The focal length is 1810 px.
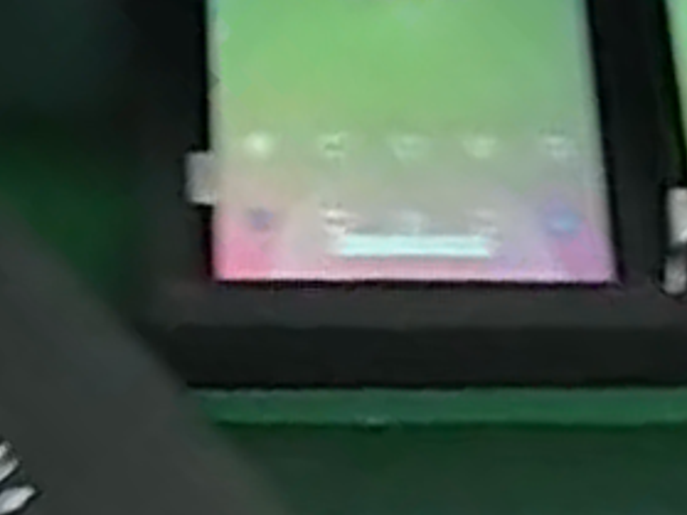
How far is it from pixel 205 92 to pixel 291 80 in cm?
3.4

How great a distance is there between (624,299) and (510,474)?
7.7 cm

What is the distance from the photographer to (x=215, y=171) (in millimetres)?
686

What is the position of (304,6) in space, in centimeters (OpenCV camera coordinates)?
(-1.5, -9.9, 71.2)

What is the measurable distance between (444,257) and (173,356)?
0.114 m

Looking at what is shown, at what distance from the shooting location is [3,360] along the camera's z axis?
1.991 feet

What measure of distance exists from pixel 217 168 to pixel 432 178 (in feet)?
0.272

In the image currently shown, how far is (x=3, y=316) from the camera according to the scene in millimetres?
616

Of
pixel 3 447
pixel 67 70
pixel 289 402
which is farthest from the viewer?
pixel 67 70

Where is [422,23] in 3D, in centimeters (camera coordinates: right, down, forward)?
(3.1, -9.3, 72.4)

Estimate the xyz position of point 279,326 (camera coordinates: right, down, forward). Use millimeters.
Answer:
(-23, 25, 647)

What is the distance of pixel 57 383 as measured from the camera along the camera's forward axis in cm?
61.4

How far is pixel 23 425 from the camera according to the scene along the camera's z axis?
0.599m

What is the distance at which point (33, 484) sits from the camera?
590 millimetres

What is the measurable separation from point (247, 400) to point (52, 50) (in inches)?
9.06

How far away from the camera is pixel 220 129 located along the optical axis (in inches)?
27.17

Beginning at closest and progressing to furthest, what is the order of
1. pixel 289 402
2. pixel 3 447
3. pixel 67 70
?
pixel 3 447 < pixel 289 402 < pixel 67 70

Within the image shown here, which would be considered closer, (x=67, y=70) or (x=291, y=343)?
(x=291, y=343)

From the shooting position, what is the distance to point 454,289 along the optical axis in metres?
0.652

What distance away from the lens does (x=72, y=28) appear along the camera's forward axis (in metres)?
0.808

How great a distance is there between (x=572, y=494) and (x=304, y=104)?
0.176 metres

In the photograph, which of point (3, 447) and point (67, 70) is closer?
point (3, 447)
